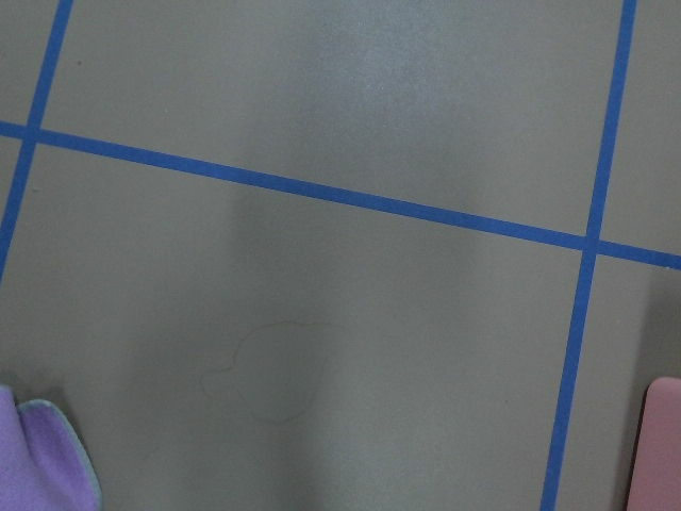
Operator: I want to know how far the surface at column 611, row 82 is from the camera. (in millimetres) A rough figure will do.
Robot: 351 millimetres
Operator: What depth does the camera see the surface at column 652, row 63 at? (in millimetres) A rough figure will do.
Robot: 352 millimetres
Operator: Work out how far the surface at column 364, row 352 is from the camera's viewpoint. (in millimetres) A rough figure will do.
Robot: 335 millimetres
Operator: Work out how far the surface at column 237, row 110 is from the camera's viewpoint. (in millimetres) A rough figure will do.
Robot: 345 millimetres
